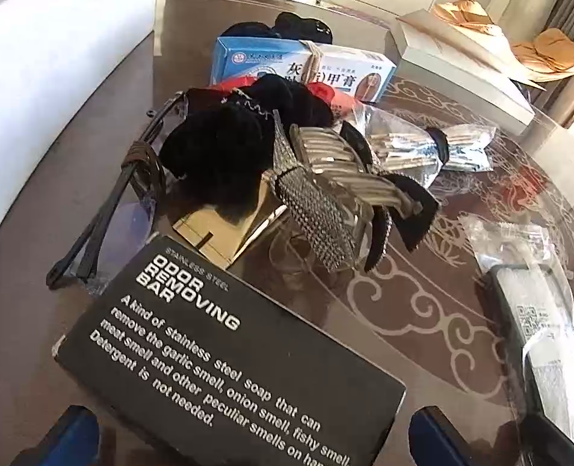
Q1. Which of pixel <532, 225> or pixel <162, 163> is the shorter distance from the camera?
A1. Going with pixel <162, 163>.

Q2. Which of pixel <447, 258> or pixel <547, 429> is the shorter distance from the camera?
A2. Going with pixel <547, 429>.

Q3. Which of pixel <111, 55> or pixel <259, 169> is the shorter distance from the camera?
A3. Going with pixel <259, 169>.

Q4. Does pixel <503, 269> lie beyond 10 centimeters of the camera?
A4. Yes.

